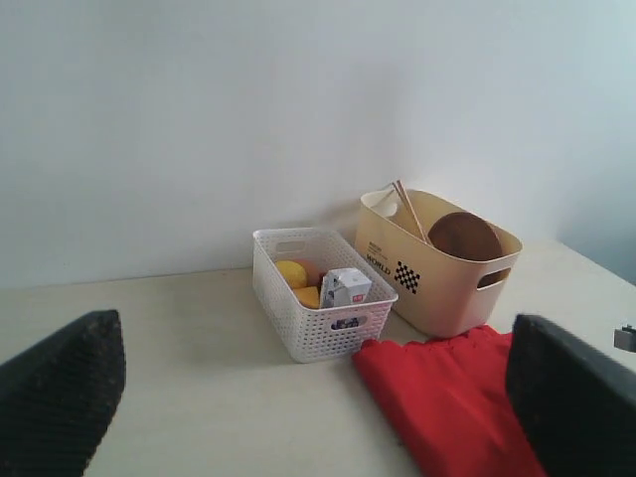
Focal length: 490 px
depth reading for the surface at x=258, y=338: 67.4 centimeters.
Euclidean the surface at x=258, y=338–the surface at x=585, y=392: 61.3 centimeters.
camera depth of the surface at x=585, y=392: 9.0 centimeters.
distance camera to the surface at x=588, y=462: 8.9 centimeters.
